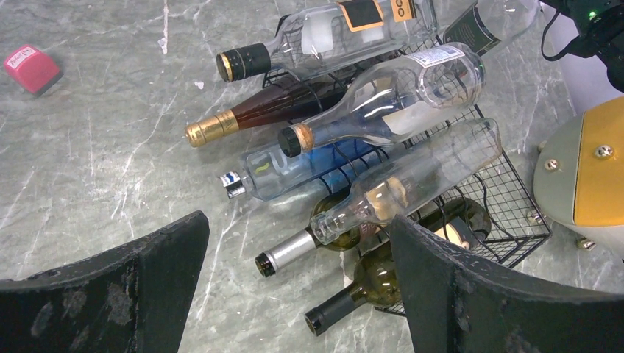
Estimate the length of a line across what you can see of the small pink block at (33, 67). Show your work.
Physical size: about 4.6 cm
Endpoints: (18, 83), (47, 54)
Size in the image = sqrt((47 - 18)^2 + (83 - 54)^2) = 41 px
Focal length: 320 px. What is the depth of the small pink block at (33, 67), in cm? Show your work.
Distance = focal length * physical size / size in the image = 320 * 4.6 / 41 = 35.9 cm
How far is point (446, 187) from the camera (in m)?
0.358
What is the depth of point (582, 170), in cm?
50.1
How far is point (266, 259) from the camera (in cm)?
35.9
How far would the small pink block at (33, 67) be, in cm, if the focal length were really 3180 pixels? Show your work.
Distance = focal length * physical size / size in the image = 3180 * 4.6 / 41 = 356.8 cm
